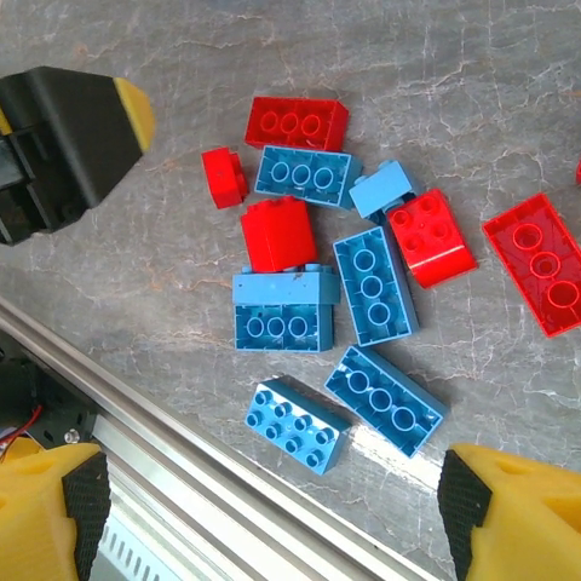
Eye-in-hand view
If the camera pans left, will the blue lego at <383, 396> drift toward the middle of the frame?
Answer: No
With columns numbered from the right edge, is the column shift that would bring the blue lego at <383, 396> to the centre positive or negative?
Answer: Positive
